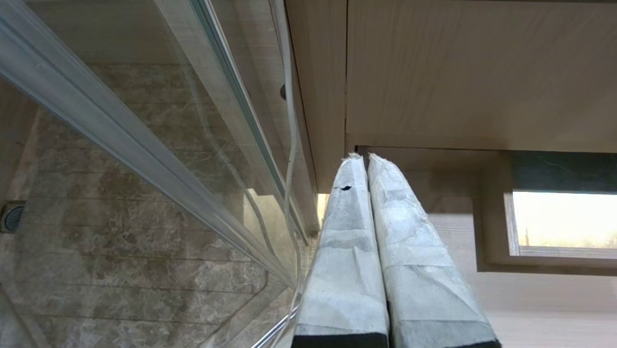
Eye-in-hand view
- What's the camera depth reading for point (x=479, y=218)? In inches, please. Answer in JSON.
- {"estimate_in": 27.9}
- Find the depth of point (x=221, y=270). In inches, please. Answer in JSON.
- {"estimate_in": 36.9}
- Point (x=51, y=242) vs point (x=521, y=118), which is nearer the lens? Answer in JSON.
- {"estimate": "point (x=521, y=118)"}
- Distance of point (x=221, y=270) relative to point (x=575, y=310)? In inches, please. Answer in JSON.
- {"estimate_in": 29.6}
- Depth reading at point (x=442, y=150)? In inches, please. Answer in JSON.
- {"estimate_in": 24.8}
